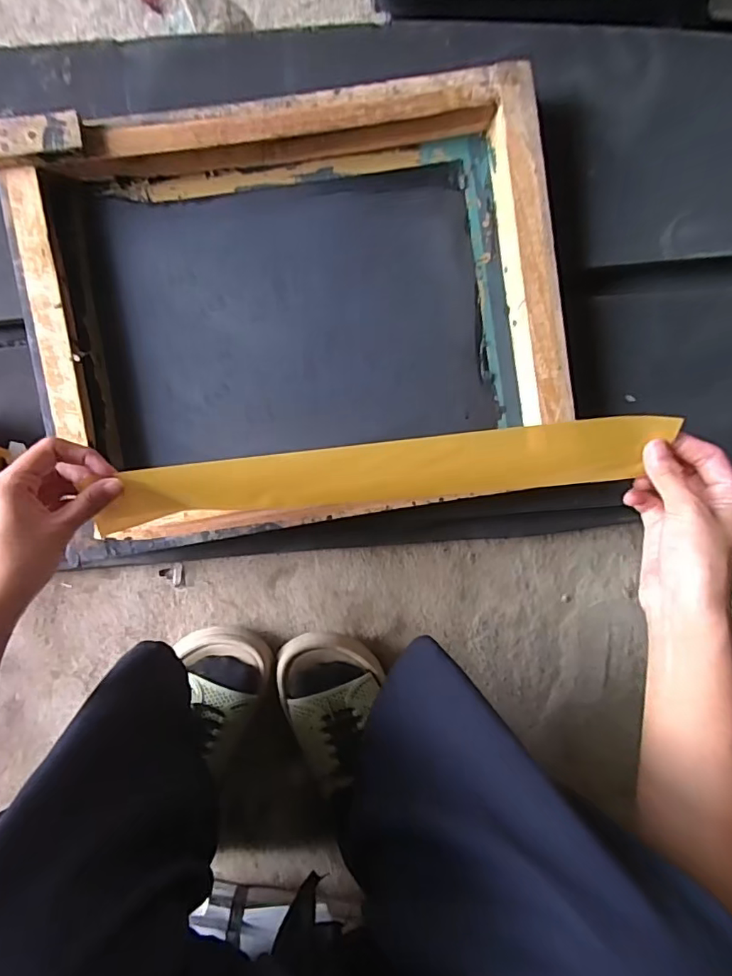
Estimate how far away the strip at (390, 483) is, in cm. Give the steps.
Edge pixels: (113, 502), (675, 439)
Real size ≈ 39.9 cm
Size in pixels = √((675 − 113)² + (502 − 439)²) = 566 px
Focal length ≈ 540 px
Depth = focal length × real size / size in pixels = 540 × 39.9 / 566 = 38.1 cm
